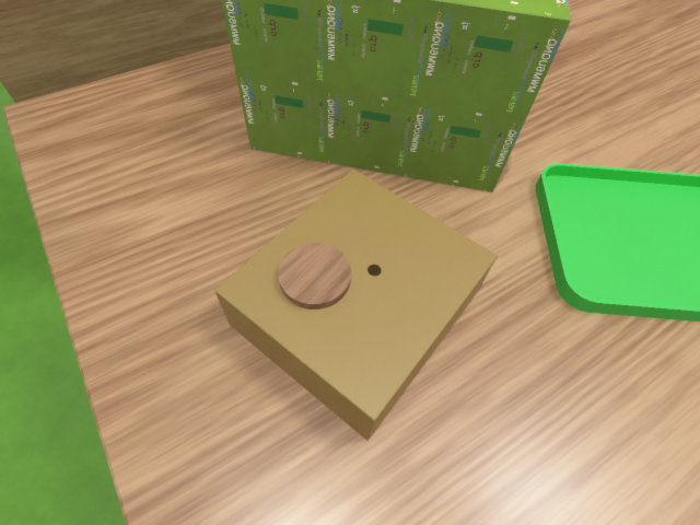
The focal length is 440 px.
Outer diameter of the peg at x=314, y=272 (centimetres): 4.6 centimeters
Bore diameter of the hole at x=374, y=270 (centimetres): 0.9 centimeters
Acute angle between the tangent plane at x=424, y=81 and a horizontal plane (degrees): 90 deg
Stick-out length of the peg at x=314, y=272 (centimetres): 0.7 centimeters
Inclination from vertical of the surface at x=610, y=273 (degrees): 90 deg
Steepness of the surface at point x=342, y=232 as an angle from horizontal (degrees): 0 deg
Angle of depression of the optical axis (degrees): 57 deg
